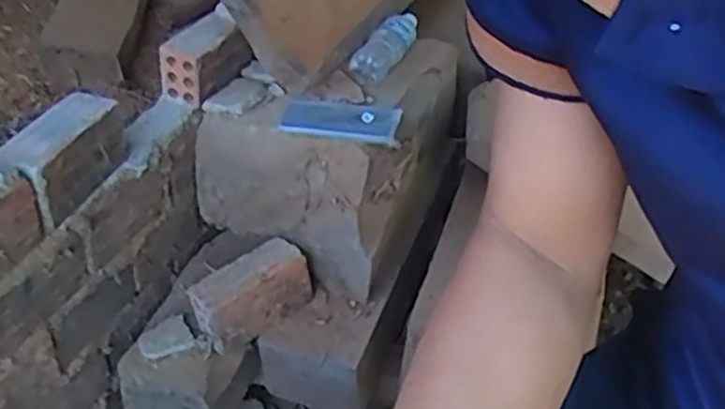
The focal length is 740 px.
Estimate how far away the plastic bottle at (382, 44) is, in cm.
122.7
